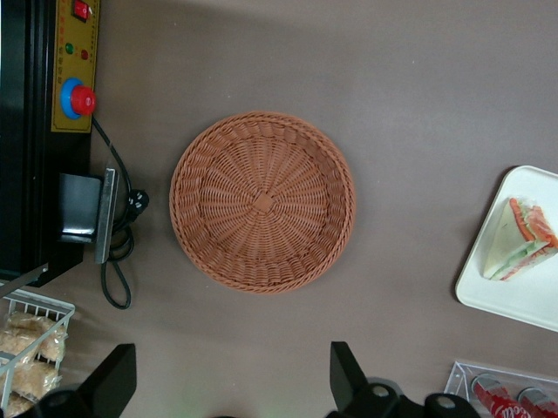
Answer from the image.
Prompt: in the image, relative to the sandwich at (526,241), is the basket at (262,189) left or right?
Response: Left

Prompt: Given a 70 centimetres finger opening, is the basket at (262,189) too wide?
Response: Nope

